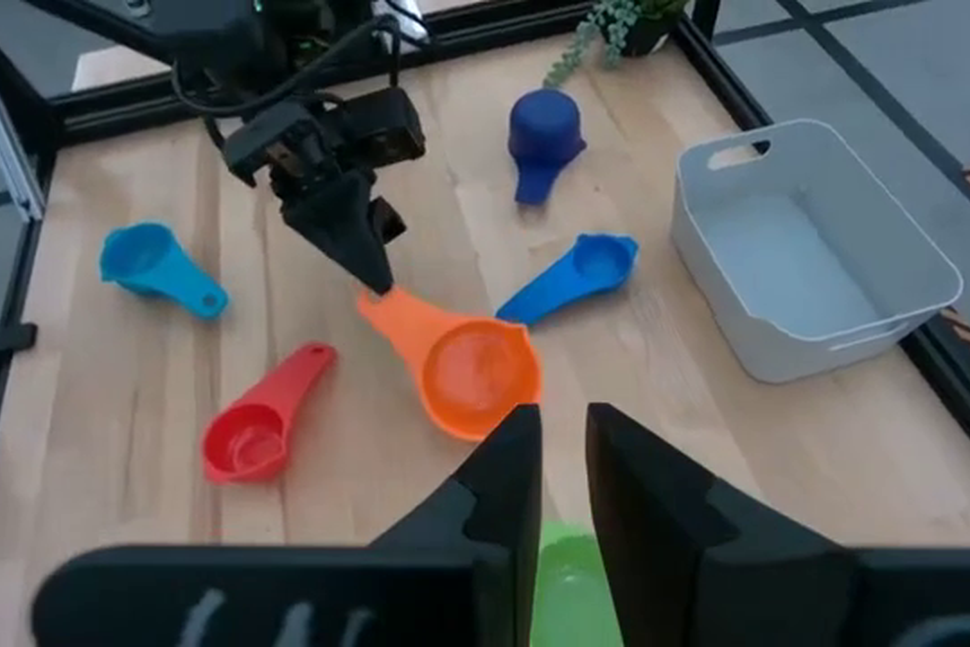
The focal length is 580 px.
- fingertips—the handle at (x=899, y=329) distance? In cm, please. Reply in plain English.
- roughly 38.9 cm
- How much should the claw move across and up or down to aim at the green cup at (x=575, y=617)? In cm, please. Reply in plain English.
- The offset is 3.5 cm right and 24.5 cm down.
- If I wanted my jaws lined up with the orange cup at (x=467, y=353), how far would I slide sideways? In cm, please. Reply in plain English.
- That's 3.6 cm left.
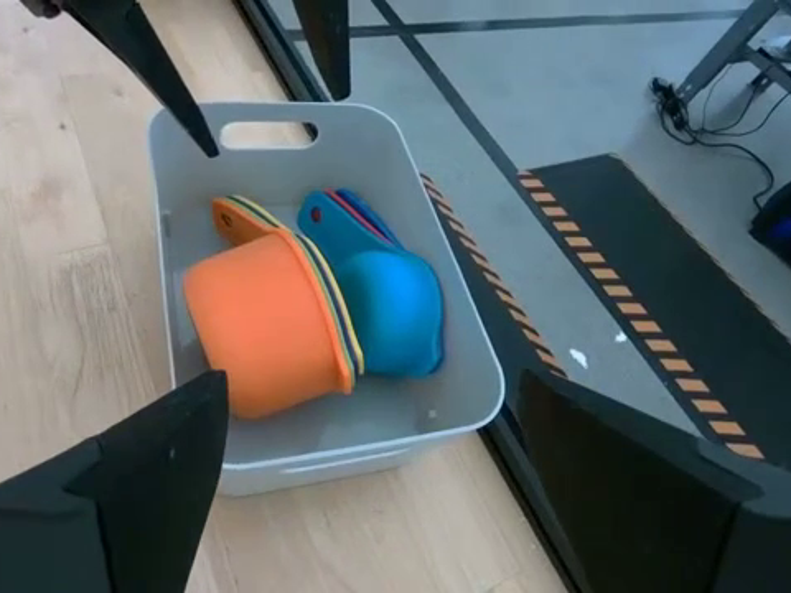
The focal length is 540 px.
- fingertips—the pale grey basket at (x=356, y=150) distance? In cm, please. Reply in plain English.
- roughly 24.8 cm
